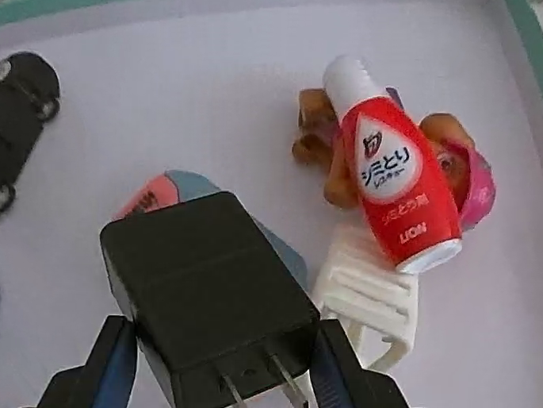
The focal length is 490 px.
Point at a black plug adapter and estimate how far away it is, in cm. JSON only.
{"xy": [219, 313], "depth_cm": 10.9}
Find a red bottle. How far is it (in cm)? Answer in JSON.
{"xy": [408, 205], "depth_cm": 13.2}
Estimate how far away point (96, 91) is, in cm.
21.3
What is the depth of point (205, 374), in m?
0.103
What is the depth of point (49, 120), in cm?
21.0
